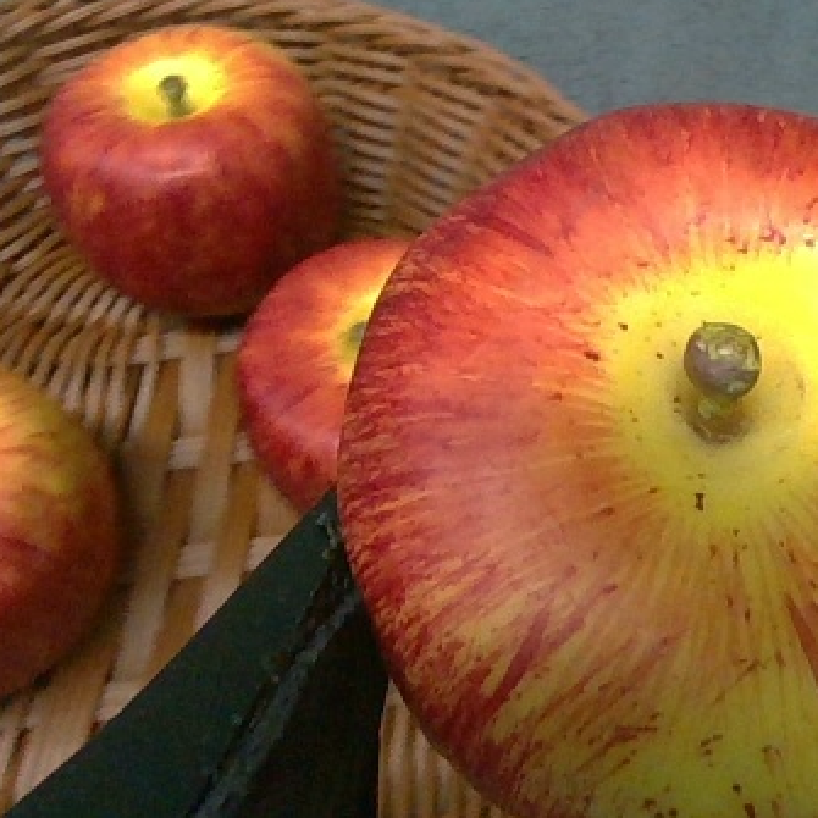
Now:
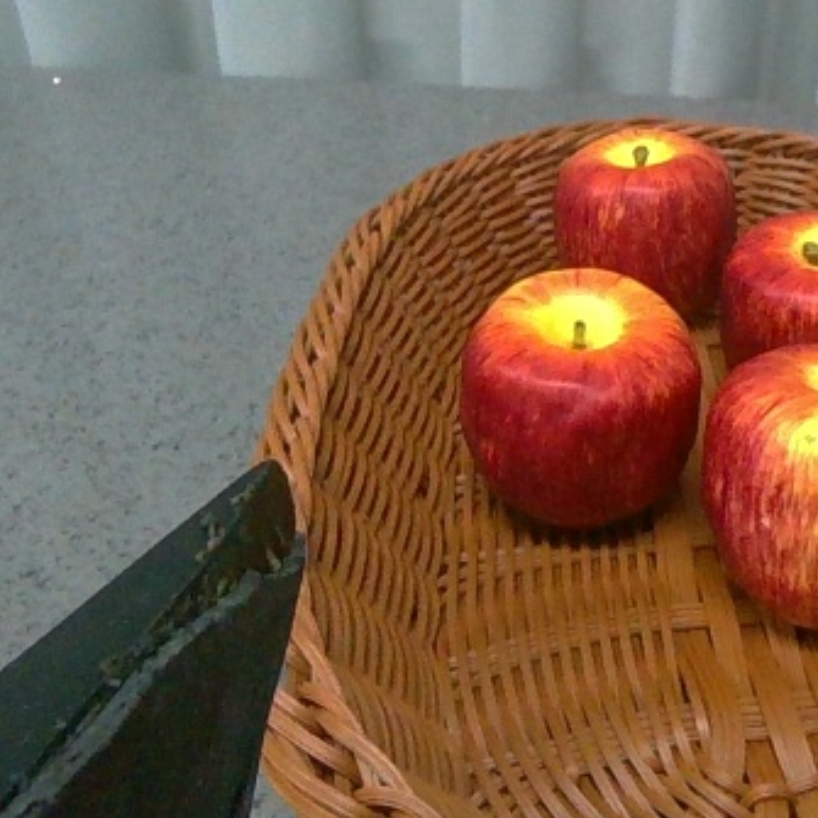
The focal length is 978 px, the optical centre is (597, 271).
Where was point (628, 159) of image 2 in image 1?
[152, 98]
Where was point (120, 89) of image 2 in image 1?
out of view
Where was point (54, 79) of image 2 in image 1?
out of view
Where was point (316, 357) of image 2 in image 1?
out of view
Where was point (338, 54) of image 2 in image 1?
out of view
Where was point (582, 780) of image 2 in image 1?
out of view
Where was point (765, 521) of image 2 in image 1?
out of view
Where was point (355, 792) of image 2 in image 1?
out of view
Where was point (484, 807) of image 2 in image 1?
out of view
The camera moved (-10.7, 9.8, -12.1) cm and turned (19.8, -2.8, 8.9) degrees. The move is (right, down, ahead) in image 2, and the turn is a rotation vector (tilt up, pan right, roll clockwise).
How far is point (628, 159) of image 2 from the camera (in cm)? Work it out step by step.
In image 1: (152, 98)
Lens distortion: small
With the camera's turn undone = (152, 98) rotated by (-19.8, 2.8, -8.9) degrees = (209, 505)
Shift in x = 209 - 628 = -419 px
Pixels from centre = 209 - 597 = -388 px
Depth = (focal length * move right - pixels from centre * move ahead) / shift = (978 * (-10.7) - (-388) * (-12.1)) / (-419) = (-10464.6 - 4694.8) / (-419) = -15159.4 / (-419) = 36.2 cm
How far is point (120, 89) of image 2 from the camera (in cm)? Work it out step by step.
In image 1: out of view, so can't triangulate
Depth by eye: about 63.7 cm
